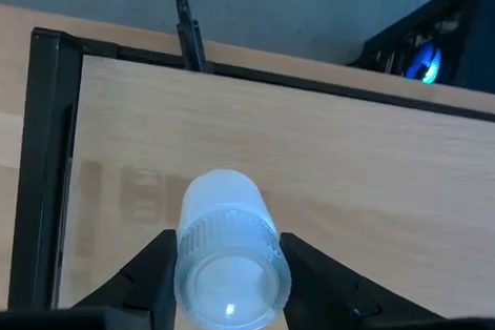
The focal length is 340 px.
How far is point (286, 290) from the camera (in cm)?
8.7
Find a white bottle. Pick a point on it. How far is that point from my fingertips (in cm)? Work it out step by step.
Where the fingertips would meet: pixel (233, 252), depth ≈ 11.0 cm
White bottle: pixel (224, 252), depth ≈ 8.3 cm
Forward = object depth - fingertip depth = 8.3 - 11.0 = -2.7 cm
Right of the fingertips ≈ -0.5 cm
Down from the fingertips ≈ -0.4 cm
Distance = √(forward² + right² + down²) = √((-2.7)² + (-0.5)² + (-0.4)²) = 2.8 cm
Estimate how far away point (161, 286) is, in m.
0.070
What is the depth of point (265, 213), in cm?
10.6
